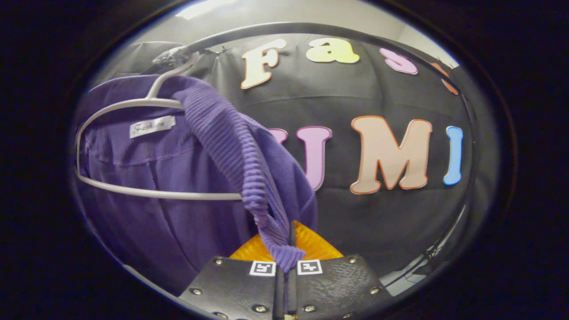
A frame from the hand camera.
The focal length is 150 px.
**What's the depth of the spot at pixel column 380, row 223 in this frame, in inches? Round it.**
about 17 in

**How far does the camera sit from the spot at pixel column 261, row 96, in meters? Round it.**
about 0.54 m

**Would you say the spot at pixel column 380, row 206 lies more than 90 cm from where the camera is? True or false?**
false

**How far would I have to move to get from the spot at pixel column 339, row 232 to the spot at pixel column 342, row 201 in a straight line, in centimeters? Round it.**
about 16 cm

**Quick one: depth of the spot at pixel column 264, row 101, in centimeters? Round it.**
about 54 cm

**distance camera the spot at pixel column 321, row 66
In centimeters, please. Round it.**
about 45 cm

